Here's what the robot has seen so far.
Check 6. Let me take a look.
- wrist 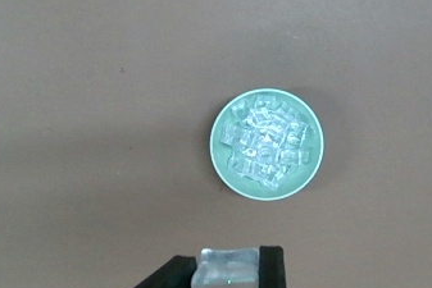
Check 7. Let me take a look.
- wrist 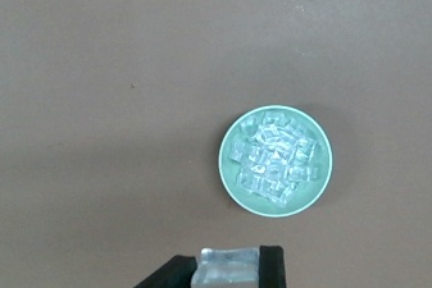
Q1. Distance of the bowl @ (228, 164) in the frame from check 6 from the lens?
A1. 597 mm.

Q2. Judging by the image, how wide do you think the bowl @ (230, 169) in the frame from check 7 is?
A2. 136 mm.

